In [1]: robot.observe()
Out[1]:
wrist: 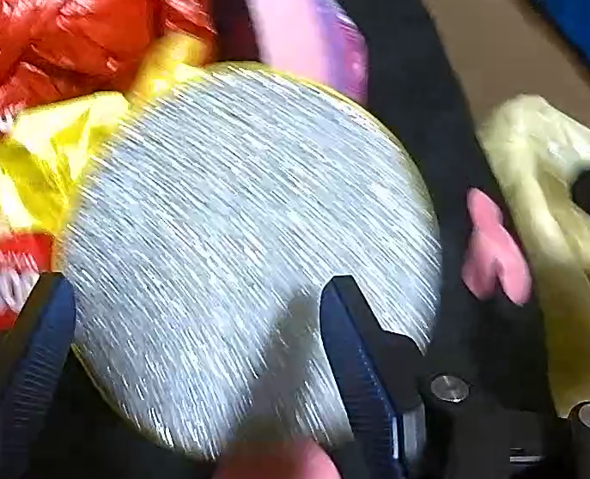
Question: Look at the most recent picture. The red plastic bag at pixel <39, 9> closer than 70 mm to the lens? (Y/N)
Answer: N

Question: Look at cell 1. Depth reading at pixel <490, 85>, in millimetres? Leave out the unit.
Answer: 488

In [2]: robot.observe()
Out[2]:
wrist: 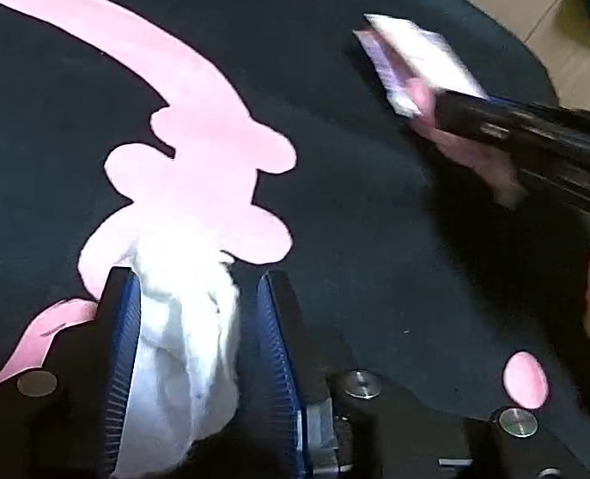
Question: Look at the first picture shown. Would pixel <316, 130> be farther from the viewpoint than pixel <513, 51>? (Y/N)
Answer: N

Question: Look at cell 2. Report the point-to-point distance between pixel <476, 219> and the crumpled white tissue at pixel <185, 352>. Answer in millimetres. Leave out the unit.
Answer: 167

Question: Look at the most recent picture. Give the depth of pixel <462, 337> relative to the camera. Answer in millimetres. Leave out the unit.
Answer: 208

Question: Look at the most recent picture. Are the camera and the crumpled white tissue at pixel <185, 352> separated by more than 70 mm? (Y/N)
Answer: Y

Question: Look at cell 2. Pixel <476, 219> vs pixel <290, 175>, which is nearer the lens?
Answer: pixel <290, 175>

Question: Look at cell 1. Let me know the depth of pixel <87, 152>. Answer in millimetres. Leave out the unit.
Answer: 126

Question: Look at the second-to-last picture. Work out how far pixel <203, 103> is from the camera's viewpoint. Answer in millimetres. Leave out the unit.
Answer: 127

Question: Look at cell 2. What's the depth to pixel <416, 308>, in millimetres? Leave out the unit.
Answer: 204

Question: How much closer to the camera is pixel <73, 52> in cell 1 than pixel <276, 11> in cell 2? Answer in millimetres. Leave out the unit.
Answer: 135

